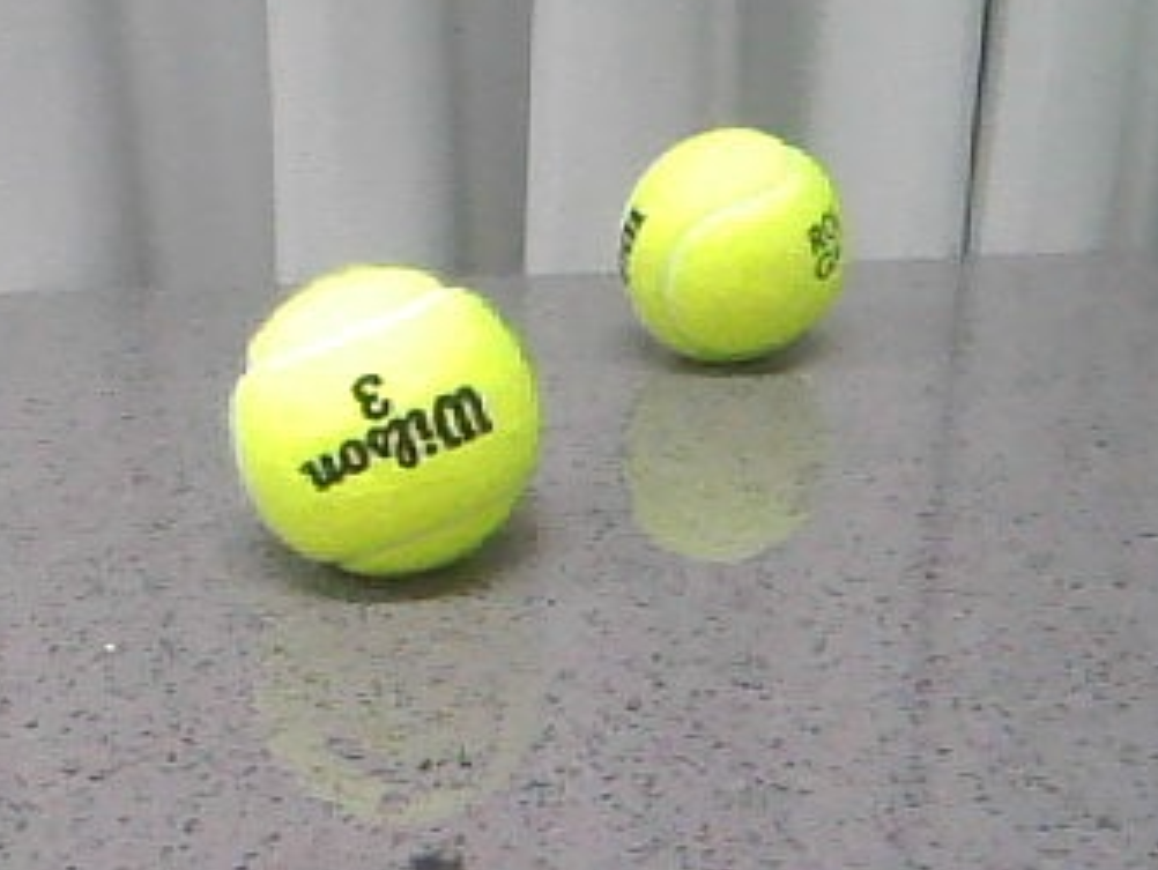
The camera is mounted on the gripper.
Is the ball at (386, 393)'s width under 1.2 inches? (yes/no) No.
